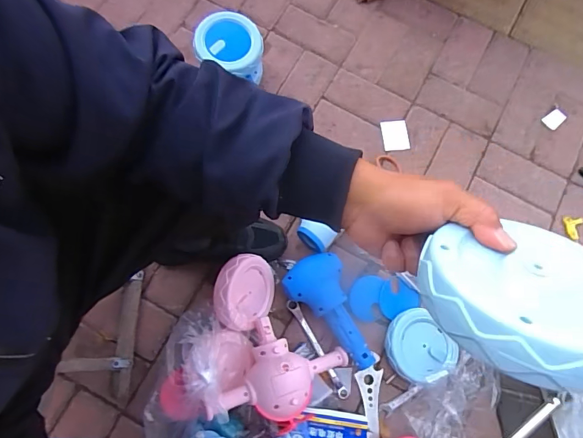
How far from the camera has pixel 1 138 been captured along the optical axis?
25.5 centimetres

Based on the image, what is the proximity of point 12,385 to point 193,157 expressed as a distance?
8.20 inches

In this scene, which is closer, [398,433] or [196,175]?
[196,175]

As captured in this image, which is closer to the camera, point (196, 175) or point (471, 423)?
point (196, 175)

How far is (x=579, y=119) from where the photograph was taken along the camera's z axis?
970 mm

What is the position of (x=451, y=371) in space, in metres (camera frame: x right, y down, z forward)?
(0.299, 0.284, 0.773)

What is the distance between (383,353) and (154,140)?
690mm

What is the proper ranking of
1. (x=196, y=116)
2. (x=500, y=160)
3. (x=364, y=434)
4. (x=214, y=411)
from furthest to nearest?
(x=500, y=160) > (x=364, y=434) > (x=214, y=411) > (x=196, y=116)

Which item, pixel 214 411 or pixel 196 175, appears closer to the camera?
pixel 196 175

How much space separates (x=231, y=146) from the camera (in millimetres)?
338

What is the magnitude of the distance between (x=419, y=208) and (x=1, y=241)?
0.948 ft

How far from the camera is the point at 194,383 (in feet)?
2.307

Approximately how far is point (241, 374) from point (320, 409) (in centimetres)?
16.3

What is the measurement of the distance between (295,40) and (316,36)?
53mm

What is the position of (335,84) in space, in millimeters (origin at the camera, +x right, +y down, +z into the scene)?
(106, -325, 998)

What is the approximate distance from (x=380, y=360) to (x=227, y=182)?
634 mm

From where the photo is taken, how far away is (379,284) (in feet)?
2.821

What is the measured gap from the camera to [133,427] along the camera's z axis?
0.800 metres

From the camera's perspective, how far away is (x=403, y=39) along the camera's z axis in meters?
1.026

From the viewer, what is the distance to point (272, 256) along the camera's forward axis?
85.8cm

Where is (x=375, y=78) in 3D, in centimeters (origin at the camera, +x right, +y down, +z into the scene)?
(20.5, -34.4, 101.3)

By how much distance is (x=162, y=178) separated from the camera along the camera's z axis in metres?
0.368

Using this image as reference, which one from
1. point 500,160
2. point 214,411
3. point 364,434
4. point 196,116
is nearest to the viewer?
point 196,116
